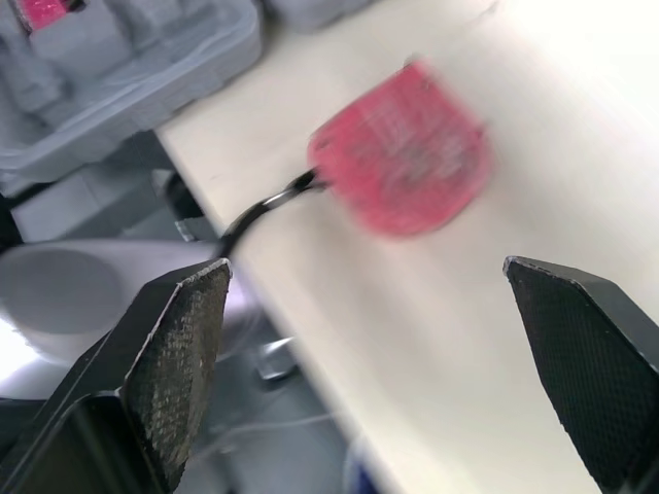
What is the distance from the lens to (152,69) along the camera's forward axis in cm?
16.9

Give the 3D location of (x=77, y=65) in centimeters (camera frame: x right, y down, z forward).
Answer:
(-10.6, -7.7, 16.8)

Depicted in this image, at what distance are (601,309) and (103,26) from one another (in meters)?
0.205

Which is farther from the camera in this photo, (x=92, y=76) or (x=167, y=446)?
(x=92, y=76)

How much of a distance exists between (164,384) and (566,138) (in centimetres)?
16.1

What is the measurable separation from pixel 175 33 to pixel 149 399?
167 millimetres

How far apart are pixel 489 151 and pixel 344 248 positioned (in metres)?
0.065

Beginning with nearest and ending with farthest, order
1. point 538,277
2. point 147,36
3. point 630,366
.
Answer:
1. point 630,366
2. point 538,277
3. point 147,36

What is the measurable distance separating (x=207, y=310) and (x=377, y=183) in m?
0.080

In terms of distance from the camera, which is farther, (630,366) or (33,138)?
(33,138)

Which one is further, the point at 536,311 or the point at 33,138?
the point at 33,138

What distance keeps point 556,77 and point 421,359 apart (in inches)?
5.04

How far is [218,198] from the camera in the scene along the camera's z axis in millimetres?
157

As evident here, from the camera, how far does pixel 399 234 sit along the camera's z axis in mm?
139

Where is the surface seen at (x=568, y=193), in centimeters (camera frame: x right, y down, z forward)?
(8.7, -2.0, 14.6)

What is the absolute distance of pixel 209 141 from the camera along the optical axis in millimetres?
164

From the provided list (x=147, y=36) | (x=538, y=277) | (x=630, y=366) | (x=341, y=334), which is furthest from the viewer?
(x=147, y=36)

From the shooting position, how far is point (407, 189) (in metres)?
0.141

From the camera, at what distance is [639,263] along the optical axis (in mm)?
136

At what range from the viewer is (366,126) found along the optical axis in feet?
0.485

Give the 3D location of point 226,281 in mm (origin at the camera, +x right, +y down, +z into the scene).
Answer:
(-26, 8, 99)

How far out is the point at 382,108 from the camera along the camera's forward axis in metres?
0.149

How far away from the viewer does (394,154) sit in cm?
14.4
